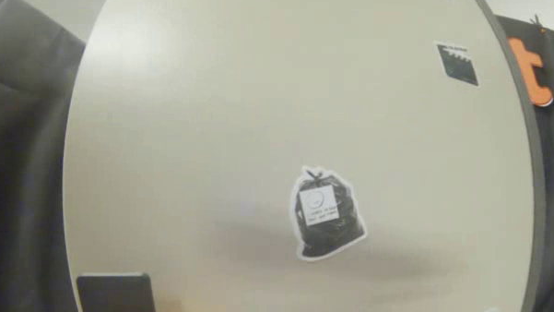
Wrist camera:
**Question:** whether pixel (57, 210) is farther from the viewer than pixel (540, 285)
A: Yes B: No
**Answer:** A: Yes

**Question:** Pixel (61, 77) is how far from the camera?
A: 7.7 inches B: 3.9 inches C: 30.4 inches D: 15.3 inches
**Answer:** C: 30.4 inches

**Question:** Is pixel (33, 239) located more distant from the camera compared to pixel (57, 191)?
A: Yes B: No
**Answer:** B: No

